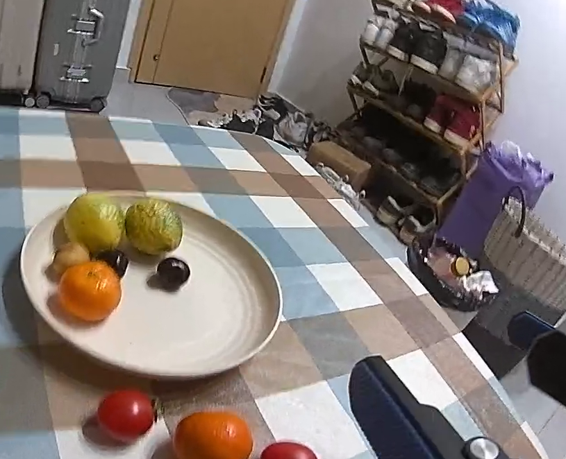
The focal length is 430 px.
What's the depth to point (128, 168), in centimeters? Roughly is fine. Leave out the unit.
60
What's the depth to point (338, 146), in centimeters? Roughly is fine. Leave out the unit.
240
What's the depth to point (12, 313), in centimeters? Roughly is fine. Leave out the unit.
31
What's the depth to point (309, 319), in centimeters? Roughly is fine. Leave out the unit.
48
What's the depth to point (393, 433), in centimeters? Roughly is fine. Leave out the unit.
9
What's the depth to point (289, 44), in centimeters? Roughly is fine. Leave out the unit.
356
